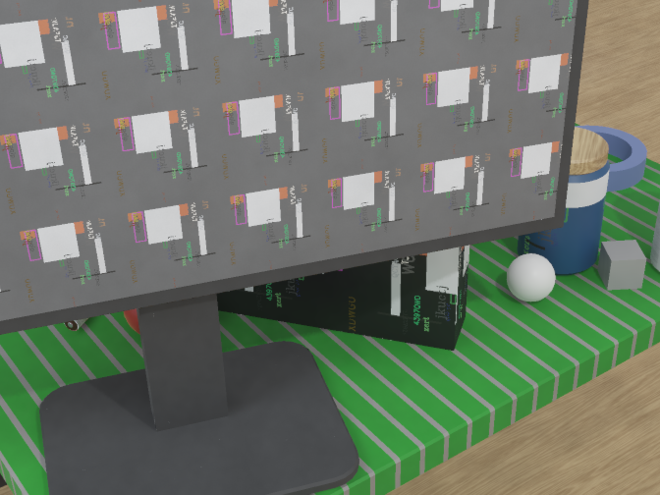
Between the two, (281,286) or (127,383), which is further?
(281,286)

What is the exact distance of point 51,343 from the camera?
92.1cm

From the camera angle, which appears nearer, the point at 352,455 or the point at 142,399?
the point at 352,455

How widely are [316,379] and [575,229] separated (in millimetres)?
277

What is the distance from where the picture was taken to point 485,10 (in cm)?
69.5

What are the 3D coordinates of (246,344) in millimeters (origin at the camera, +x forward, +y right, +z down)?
(913, -71, 82)

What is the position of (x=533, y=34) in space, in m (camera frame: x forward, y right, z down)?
(0.715, 0.136, -0.142)

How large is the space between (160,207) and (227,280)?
77 mm

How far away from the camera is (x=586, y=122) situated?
2.744 m

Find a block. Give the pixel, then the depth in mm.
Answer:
(622, 264), 952 mm

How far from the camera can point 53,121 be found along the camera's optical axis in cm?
64.8

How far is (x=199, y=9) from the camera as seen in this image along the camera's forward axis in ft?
2.093

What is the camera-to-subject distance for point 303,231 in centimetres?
74.3

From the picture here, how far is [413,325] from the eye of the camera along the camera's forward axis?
2.940 ft

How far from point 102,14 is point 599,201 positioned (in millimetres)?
505

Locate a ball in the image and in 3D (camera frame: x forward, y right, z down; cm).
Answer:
[530,277], at (92.8, 17.4, 2.6)

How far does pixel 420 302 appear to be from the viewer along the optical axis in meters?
0.881

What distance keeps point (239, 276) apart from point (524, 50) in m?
0.249

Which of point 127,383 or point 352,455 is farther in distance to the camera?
point 127,383
